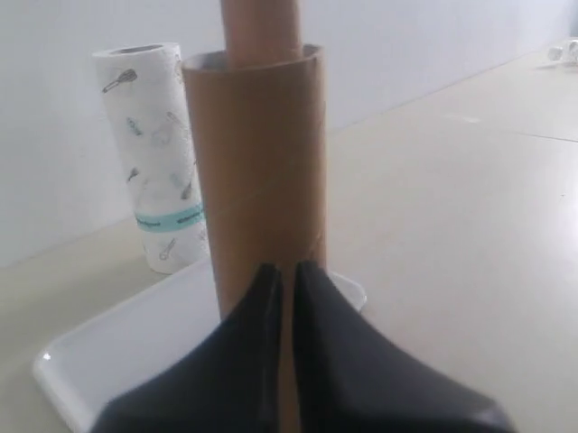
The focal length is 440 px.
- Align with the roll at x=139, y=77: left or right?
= left
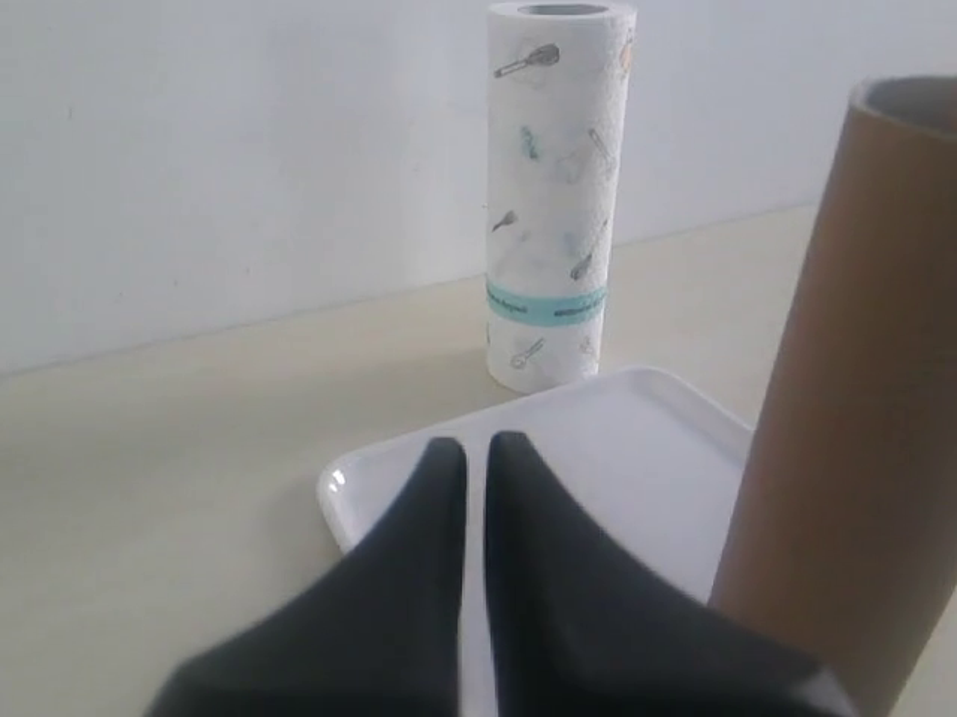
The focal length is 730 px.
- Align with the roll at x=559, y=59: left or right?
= right
